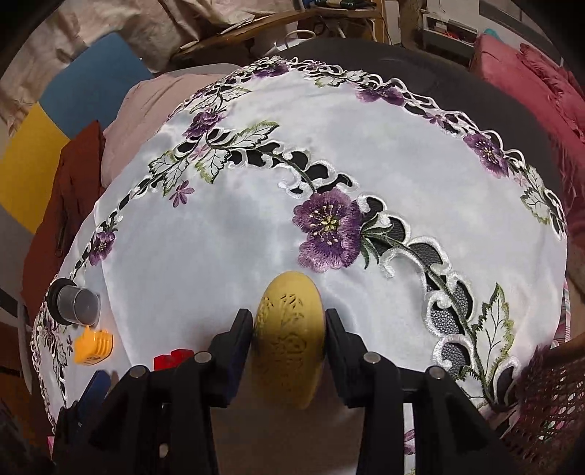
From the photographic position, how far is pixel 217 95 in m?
0.278

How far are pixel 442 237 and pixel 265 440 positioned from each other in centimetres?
17.4

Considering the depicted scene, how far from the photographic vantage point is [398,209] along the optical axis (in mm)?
140

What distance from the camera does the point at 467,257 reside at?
11.3cm

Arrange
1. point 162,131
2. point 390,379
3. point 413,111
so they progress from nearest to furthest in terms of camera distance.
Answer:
point 390,379
point 413,111
point 162,131

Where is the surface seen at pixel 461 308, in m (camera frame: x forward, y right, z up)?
(0.103, 0.106, -0.032)

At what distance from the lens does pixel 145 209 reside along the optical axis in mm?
212

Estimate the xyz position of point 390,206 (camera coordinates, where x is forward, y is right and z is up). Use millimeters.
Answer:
(143, 72, 34)

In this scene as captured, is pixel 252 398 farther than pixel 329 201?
No

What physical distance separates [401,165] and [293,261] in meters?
0.117

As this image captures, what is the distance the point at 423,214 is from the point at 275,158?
13.2 centimetres

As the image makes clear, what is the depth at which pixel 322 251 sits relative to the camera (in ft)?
0.471

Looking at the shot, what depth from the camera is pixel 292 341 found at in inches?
3.88

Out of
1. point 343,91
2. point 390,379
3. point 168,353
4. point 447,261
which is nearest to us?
point 390,379

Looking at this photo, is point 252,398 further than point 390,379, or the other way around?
point 252,398

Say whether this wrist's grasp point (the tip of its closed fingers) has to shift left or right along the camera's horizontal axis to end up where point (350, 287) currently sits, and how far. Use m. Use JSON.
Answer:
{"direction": "right", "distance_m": 0.037}

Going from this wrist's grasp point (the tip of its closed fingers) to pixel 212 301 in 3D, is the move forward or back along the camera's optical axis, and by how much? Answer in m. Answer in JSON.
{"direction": "forward", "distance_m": 0.022}

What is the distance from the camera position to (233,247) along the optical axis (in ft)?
0.535

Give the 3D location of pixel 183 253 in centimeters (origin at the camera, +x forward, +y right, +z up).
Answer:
(17.4, -8.7, 0.2)

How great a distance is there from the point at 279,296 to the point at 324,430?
86 millimetres

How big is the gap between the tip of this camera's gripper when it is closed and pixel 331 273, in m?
0.037

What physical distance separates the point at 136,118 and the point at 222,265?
46.1 centimetres

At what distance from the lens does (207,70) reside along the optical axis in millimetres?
374

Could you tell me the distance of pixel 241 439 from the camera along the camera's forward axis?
0.106m

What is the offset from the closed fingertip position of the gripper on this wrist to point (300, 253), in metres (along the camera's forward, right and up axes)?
(0.018, 0.008, 0.038)

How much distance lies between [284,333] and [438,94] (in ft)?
1.053

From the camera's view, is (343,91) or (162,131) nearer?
(343,91)
